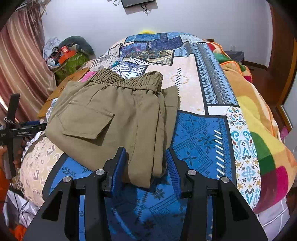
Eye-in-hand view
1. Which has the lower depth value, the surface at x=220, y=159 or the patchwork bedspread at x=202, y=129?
That's the surface at x=220, y=159.
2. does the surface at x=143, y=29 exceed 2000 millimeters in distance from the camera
no
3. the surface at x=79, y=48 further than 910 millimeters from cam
yes
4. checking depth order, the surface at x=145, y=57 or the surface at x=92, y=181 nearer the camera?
The surface at x=92, y=181 is nearer.
